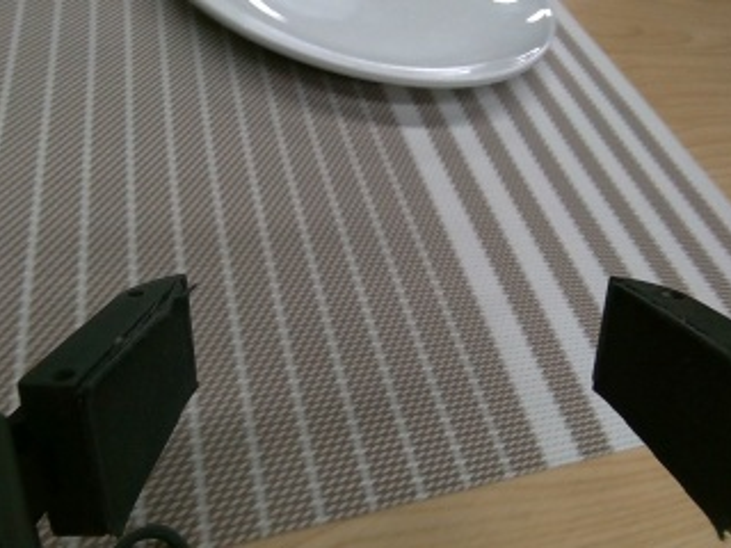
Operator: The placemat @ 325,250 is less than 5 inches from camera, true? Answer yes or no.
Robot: no
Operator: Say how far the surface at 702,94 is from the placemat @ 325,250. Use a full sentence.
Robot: The placemat @ 325,250 lies at a distance from the surface at 702,94 of about 10.3 inches.
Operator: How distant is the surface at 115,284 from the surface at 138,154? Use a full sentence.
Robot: Measured point to point, the surface at 138,154 and the surface at 115,284 are 2.0 inches apart.
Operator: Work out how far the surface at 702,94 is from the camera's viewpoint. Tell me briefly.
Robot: The depth of the surface at 702,94 is 11.3 inches.
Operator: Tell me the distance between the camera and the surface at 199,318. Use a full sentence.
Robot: The distance from the camera to the surface at 199,318 is 5.2 inches.
